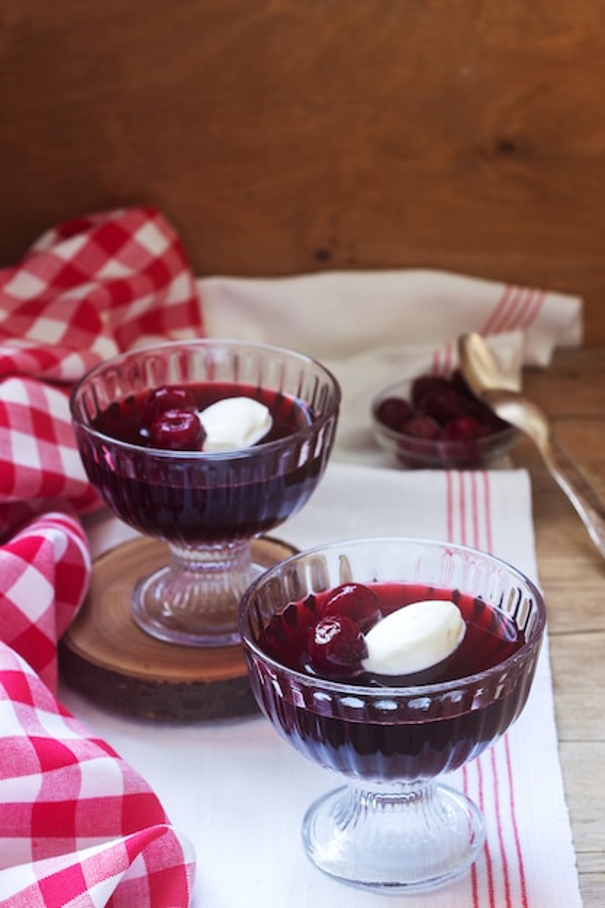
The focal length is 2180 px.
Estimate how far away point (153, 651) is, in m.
0.821
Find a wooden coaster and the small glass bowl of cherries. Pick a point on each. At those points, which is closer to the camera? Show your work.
Wooden coaster: at (150, 659), depth ≈ 81.5 cm
Small glass bowl of cherries: at (438, 424), depth ≈ 98.1 cm
Compare the depths: 81.5 < 98.1
Answer: wooden coaster
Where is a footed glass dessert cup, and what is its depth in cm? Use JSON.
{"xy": [399, 710], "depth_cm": 68.7}
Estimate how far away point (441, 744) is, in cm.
69.6
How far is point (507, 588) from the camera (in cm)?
74.6
